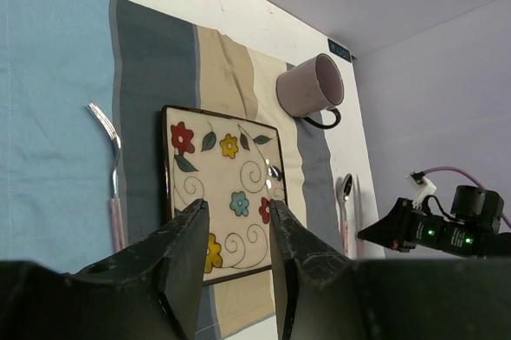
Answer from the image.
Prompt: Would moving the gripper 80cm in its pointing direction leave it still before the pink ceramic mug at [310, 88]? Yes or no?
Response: no

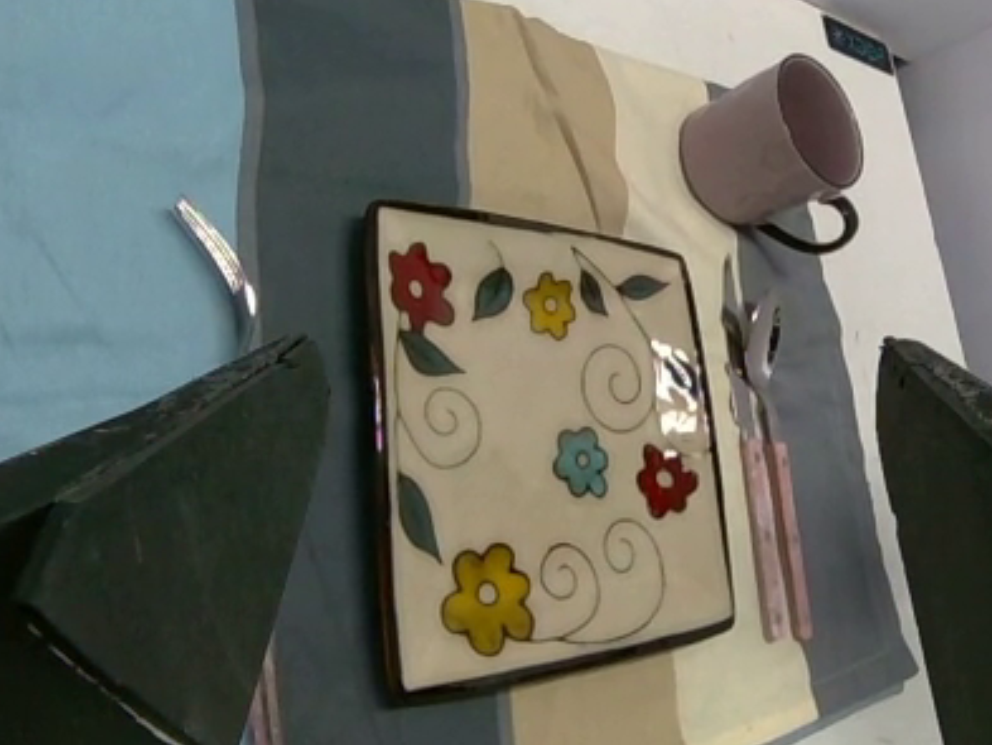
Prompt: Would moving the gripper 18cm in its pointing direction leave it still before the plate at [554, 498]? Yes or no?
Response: no

